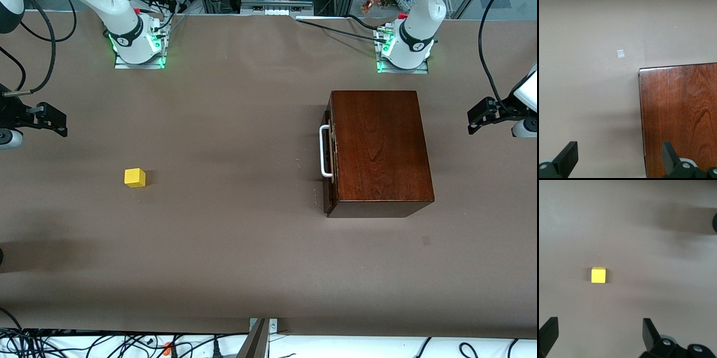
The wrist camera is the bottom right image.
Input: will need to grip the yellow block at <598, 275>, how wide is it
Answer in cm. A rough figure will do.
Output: Roughly 5 centimeters
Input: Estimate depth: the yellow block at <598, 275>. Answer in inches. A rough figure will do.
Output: Roughly 20 inches
